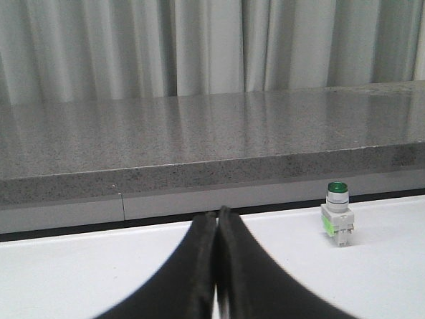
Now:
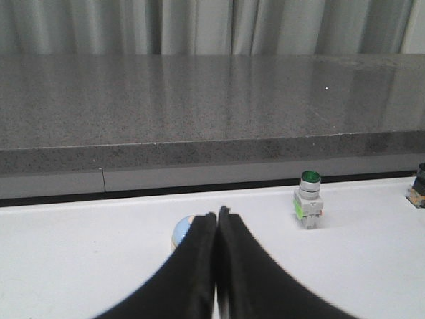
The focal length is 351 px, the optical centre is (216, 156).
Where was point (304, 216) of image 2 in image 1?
[335, 231]
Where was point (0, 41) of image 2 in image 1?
[24, 92]
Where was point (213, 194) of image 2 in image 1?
hidden
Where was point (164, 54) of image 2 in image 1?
[180, 95]
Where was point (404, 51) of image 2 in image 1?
[417, 79]
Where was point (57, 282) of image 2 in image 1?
[76, 309]
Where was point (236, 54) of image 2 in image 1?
[249, 90]
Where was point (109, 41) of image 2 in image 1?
[127, 87]
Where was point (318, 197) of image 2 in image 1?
[348, 210]
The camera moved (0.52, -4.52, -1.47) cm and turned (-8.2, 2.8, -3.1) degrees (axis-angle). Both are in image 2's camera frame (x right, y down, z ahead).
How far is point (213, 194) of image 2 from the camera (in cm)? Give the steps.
Match in image 1: hidden, so can't triangulate
Depth by eye ~ 57.1 cm
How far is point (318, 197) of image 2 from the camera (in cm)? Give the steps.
Match in image 1: (348, 210)
Lens distortion: small
Corrected for the turn = (348, 210) rotated by (8.2, -2.8, 3.1) degrees = (326, 165)
Disparity in y = 165 - 197 = -32 px
Pixels from centre = 165 - 156 = 9 px
Depth = (focal length * move down - pixels from centre * move ahead) / disparity = (351 * (-4.52) - 9 * (-1.47)) / (-32) = (-1586.52 - (-13.23)) / (-32) = -1573.29 / (-32) = 49.2 cm
